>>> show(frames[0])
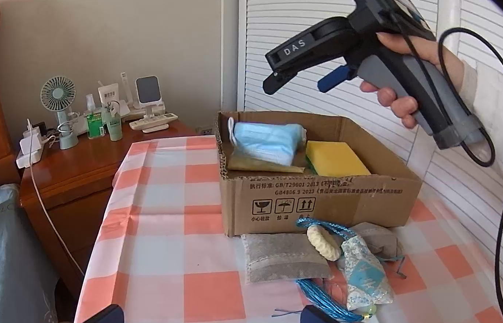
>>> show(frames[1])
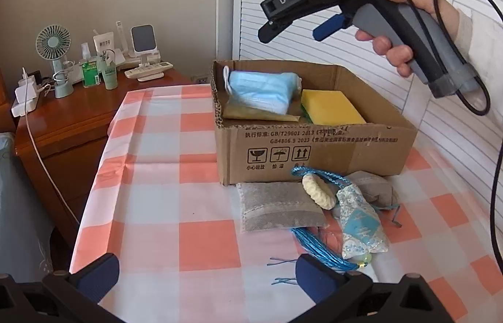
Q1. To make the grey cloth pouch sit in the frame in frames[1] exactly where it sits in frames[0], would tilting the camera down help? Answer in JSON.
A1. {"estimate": "no"}

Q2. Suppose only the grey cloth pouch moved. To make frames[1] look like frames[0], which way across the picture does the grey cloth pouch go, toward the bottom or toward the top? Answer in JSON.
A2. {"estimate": "toward the bottom"}

